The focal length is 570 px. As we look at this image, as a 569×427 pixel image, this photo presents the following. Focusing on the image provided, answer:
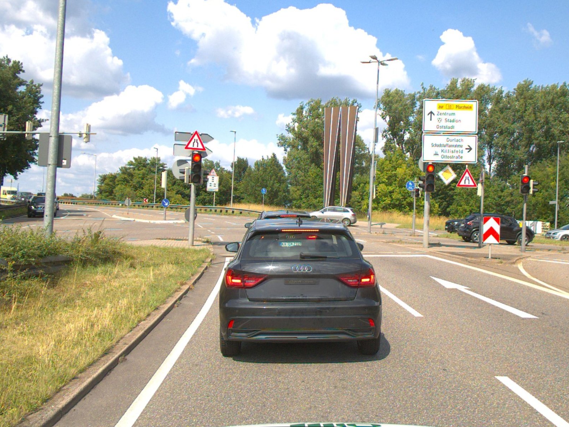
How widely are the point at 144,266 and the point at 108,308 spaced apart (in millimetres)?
5385

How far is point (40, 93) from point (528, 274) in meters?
51.5

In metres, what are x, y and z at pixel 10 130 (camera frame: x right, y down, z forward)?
(-19.95, -5.76, 42.61)

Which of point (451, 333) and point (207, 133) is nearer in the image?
point (451, 333)

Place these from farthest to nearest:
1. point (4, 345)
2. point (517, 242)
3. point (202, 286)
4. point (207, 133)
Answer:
point (517, 242), point (207, 133), point (202, 286), point (4, 345)

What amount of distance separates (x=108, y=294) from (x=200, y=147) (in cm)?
1372

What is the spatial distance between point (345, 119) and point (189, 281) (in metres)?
54.5

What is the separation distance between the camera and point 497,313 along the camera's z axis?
8.65 m

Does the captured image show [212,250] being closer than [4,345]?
No

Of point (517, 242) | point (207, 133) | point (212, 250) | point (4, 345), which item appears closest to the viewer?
point (4, 345)

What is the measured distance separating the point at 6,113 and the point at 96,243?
35.8 metres

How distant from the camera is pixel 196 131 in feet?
72.7

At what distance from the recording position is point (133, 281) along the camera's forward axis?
10430 mm

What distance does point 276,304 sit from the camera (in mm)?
5603

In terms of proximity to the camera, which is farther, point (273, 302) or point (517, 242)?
point (517, 242)

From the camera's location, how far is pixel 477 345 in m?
6.78

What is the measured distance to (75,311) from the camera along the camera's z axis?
744cm

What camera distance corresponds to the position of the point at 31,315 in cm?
702

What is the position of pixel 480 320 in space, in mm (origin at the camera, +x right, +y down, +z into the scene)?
(2829, 1465, 8205)

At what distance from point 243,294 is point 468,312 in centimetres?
440

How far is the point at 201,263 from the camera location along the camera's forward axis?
14.6 metres

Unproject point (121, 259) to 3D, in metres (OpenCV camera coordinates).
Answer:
(-3.99, 1.07, 14.23)

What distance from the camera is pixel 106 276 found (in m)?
10.7
